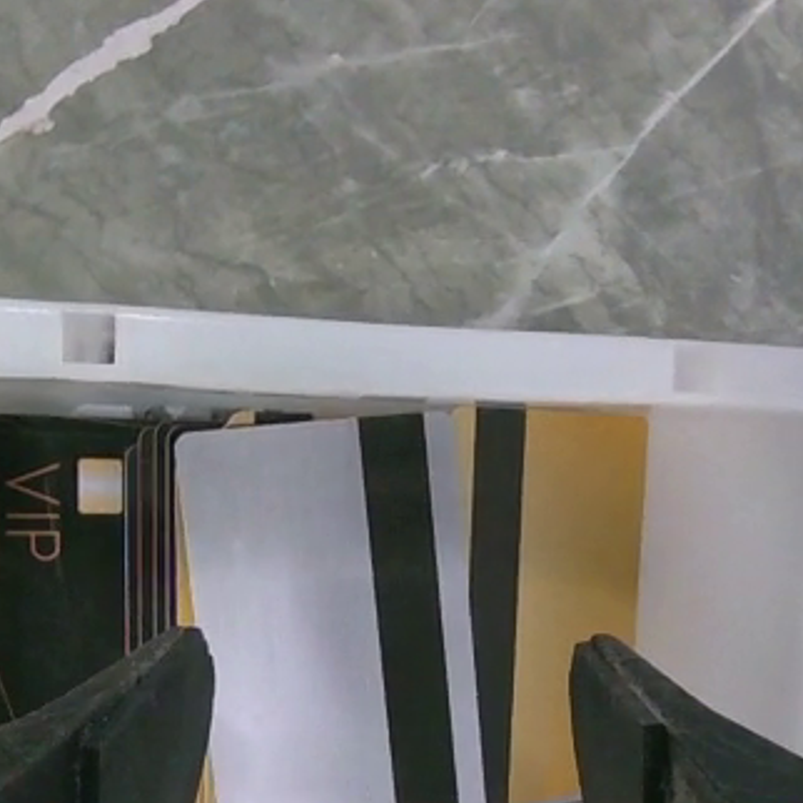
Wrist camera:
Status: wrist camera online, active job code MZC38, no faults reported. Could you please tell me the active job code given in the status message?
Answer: The active job code is MZC38.
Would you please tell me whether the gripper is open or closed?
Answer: The gripper is open.
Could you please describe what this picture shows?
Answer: A dark two-fingered gripper is positioned over a white container holding black, silver and gold cards, beside a grey-green marbled surface with pale veins.
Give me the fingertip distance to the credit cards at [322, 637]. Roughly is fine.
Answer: approx 0.05 m
